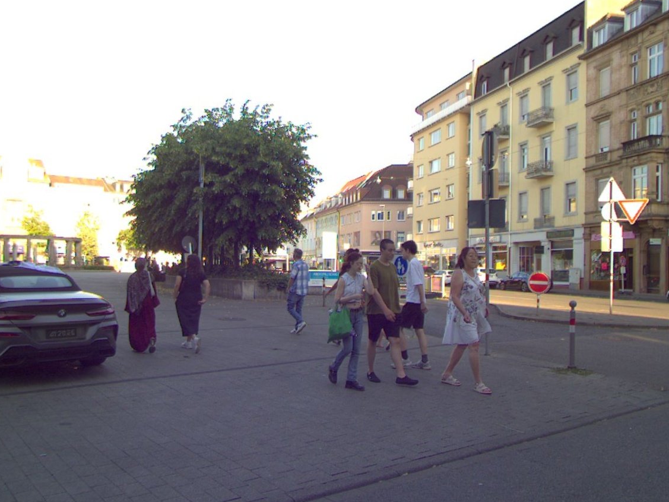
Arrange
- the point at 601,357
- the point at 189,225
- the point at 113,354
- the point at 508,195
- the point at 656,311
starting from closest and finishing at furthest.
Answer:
the point at 113,354 < the point at 601,357 < the point at 656,311 < the point at 189,225 < the point at 508,195

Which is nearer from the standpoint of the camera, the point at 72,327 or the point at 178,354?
the point at 72,327

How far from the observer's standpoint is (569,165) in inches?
1759

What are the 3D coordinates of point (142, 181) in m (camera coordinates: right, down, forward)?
(-8.63, -2.98, 25.41)

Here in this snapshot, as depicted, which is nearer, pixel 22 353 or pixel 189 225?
pixel 22 353

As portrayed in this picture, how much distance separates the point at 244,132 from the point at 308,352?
49.3 feet

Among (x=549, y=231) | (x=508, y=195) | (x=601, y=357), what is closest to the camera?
(x=601, y=357)

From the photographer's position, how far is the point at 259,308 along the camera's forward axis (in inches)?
641

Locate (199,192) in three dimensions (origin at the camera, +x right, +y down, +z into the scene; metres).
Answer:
(-4.91, -2.02, 20.77)

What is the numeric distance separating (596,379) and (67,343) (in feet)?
22.2

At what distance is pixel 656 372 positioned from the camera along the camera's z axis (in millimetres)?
8909

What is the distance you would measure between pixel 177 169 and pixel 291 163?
477cm

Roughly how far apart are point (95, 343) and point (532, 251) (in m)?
48.3

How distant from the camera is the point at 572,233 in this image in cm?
4422

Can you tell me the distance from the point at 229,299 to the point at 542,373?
39.6 ft

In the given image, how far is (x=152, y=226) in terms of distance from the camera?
85.3ft

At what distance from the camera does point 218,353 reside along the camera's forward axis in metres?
8.92

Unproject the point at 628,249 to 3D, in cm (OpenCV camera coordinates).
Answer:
(1895, -11, 4034)

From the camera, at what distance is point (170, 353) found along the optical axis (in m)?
8.74

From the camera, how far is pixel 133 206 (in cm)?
2644

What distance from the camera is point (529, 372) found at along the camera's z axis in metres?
8.29

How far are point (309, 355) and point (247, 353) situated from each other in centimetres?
96
